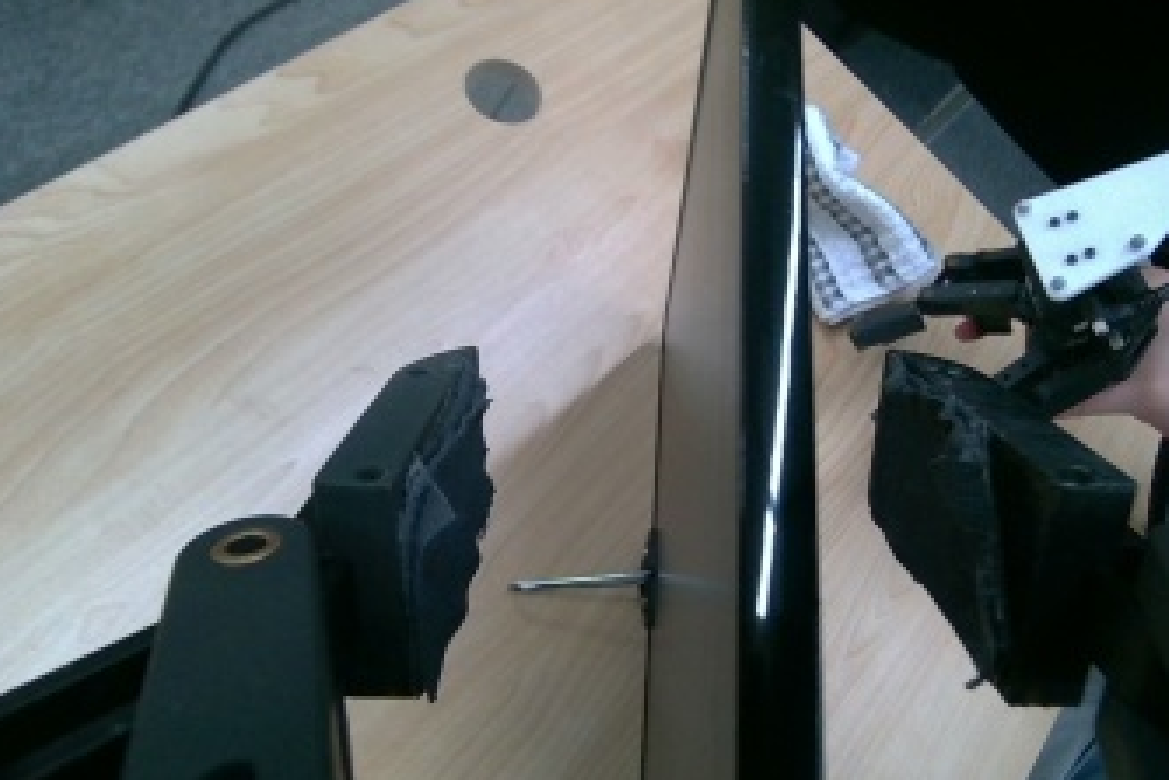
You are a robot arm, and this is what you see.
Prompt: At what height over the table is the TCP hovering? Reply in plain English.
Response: The drop is 291 mm.

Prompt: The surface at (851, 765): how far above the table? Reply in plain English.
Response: Its height is 0 mm.

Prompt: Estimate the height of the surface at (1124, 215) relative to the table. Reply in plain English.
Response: Its height is 192 mm.

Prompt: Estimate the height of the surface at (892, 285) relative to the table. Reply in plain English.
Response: It's 38 mm up.

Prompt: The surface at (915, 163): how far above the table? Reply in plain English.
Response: Its height is 0 mm.

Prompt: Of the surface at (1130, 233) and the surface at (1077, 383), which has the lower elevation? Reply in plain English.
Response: The surface at (1077, 383) is lower.

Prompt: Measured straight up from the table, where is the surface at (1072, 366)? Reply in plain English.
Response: Its height is 132 mm.

